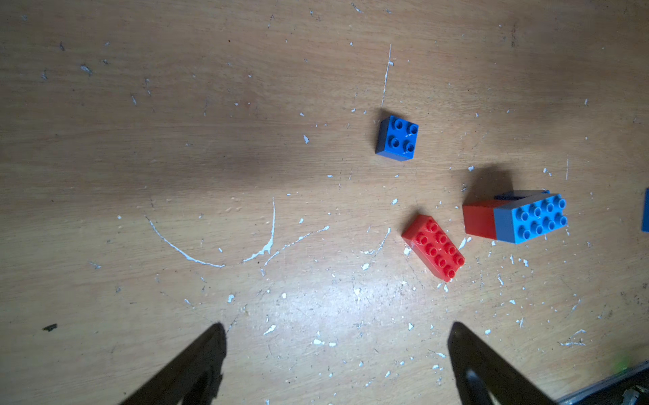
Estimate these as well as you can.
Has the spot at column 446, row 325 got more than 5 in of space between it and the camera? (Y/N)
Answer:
Y.
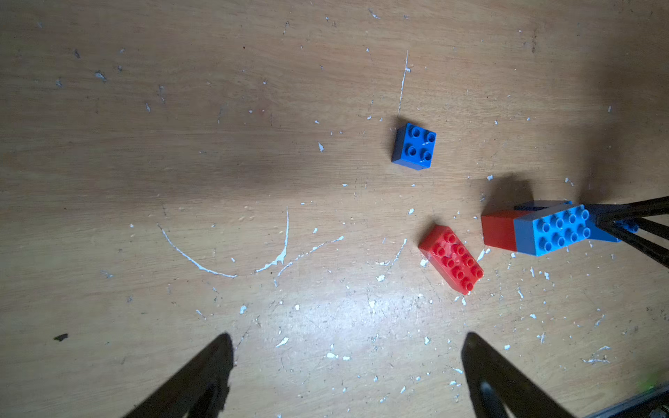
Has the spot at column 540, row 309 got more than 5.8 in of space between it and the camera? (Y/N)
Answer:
Y.
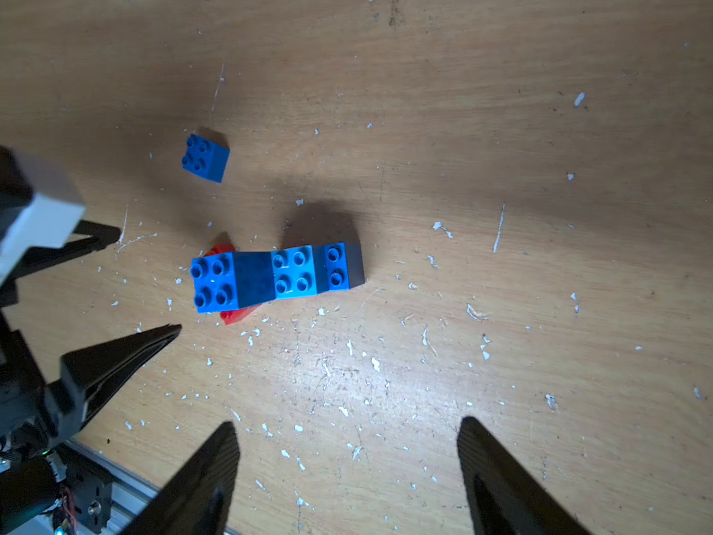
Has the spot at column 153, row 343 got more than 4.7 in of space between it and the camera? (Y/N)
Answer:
Y.
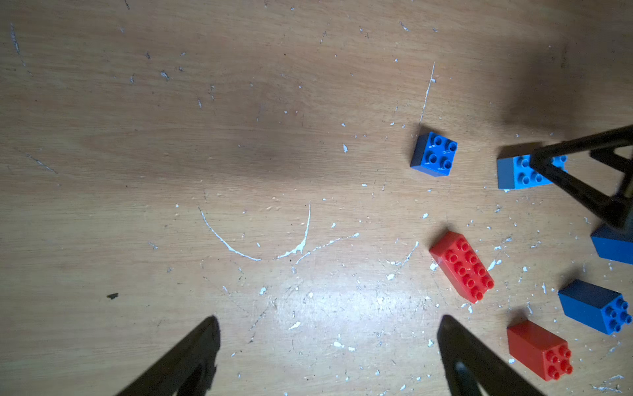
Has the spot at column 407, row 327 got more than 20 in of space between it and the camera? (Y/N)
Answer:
N.
